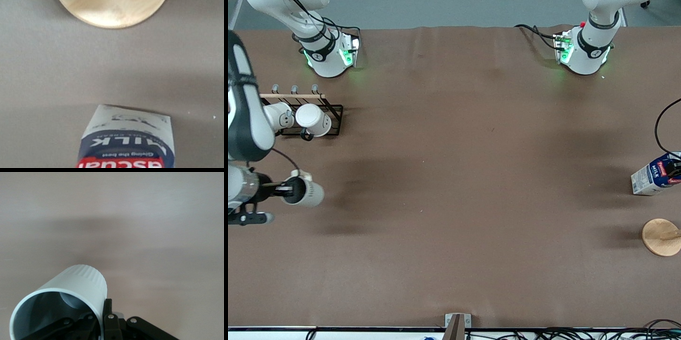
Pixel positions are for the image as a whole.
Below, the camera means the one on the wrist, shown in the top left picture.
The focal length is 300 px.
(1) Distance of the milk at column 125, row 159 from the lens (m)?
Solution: about 0.162 m
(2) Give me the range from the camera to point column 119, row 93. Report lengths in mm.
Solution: about 323 mm
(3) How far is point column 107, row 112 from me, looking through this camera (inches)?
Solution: about 11.7 in
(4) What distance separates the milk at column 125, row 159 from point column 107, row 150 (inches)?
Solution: about 0.6 in
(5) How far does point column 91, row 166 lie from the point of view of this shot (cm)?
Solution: about 16.0 cm
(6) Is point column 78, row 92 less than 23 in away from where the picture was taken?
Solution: yes
